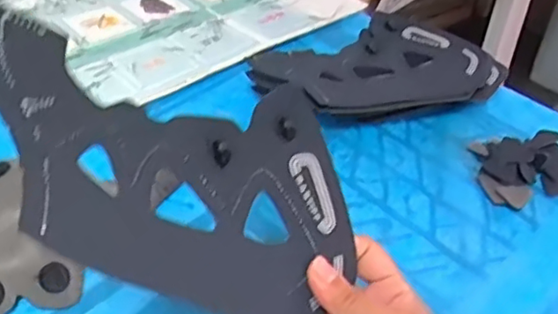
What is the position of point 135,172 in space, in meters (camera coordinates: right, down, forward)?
(-0.064, 0.007, 0.279)

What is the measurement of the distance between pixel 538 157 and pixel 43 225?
42.4cm

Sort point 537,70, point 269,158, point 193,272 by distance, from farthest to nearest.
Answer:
1. point 537,70
2. point 269,158
3. point 193,272

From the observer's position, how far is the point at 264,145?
320 millimetres

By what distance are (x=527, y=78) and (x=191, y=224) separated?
242.3 centimetres

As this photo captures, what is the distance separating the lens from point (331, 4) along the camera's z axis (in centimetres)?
75.7

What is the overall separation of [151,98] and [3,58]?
1.213ft

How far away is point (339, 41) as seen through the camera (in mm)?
709

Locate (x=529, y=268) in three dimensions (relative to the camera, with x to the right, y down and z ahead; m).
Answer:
(0.184, 0.082, 0.450)

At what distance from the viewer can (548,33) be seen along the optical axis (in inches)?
92.80

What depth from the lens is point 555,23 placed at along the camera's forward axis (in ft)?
7.550

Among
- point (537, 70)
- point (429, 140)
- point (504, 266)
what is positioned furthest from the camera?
point (537, 70)

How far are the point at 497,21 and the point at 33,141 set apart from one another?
1.315m

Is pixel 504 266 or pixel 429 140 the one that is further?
pixel 429 140

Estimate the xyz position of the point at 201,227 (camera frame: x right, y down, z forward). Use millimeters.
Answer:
(-37, 33, 297)

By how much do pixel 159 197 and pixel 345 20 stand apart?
50.6 centimetres

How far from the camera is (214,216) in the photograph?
30.3 centimetres

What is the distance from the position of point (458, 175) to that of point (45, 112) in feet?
1.217

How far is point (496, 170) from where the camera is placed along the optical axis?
520 millimetres

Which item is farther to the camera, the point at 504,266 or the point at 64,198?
the point at 504,266

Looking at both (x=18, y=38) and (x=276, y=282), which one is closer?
(x=18, y=38)

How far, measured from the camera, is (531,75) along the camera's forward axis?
245.3cm

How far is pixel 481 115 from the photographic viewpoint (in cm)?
60.1
